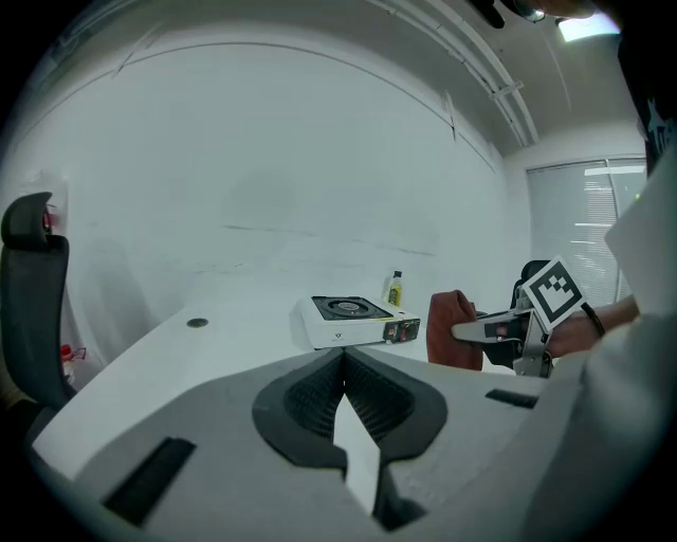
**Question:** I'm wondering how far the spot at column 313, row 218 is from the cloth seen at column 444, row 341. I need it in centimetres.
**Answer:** 56.1

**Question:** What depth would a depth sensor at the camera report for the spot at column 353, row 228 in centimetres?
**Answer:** 65.8

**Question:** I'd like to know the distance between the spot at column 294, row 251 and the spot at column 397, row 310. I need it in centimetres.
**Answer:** 42.3

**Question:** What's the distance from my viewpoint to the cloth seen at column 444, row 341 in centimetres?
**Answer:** 22.5

